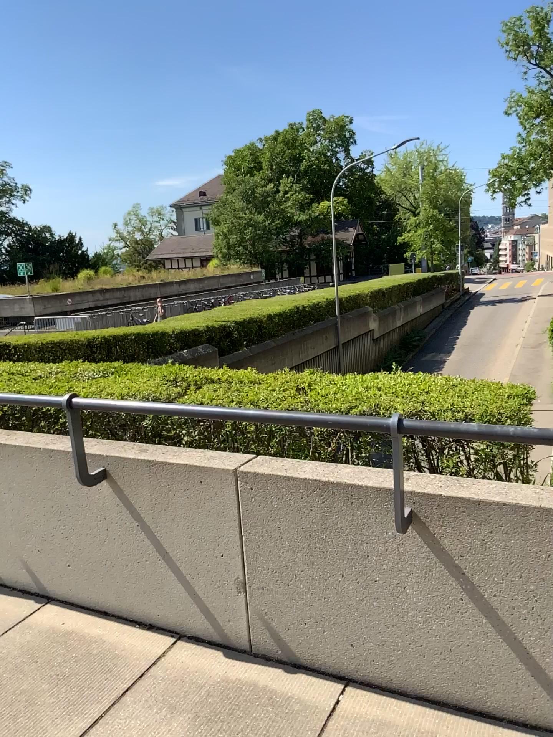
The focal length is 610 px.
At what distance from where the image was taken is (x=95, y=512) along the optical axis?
275 centimetres

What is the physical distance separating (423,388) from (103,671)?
2.02 m

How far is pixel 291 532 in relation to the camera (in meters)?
2.29

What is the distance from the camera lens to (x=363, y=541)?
2168mm

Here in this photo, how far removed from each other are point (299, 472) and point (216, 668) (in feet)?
2.83

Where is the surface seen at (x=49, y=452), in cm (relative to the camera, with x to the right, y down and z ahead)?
(-105, 42, 284)

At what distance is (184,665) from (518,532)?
4.57 feet

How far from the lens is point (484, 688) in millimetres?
2066

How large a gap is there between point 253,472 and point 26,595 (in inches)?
58.7

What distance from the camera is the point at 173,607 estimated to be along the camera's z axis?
265 centimetres

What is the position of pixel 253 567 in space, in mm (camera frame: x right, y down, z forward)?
(-86, 810, 2402)

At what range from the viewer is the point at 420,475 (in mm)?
2076

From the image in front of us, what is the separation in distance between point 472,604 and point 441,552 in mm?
197

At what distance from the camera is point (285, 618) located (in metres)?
2.39

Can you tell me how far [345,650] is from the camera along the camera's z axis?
7.53ft

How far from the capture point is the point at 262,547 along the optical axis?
236 centimetres

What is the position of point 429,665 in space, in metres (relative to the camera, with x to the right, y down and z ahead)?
(0.54, 1.07, 2.15)

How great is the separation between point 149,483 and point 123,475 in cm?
14
